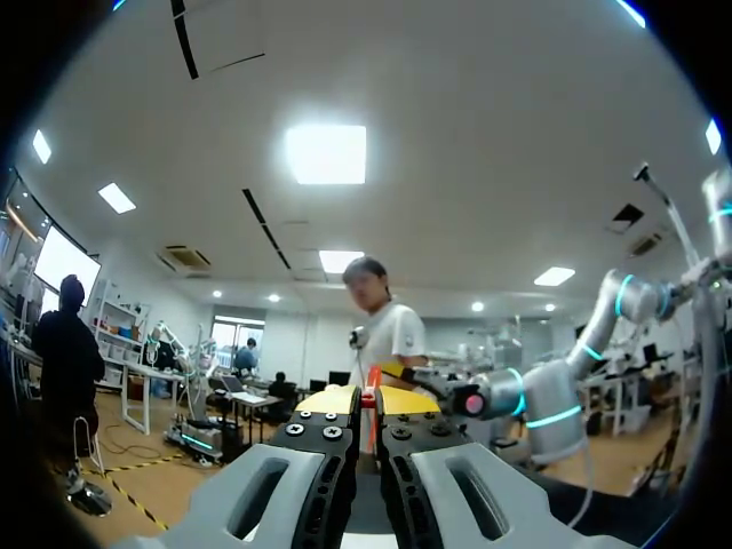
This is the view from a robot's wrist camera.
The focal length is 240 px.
Prompt: Where along the depth axis is the surface at <286, 340>, counting from the camera? No need to be exact.
Response: 16 ft

Prompt: Where along the depth axis is the surface at <375, 191>, counting from the camera? No need to be exact.
Response: 7 ft

Prompt: Where along the depth axis is the surface at <312, 154>, counting from the camera? No need to be exact.
Response: 5 ft

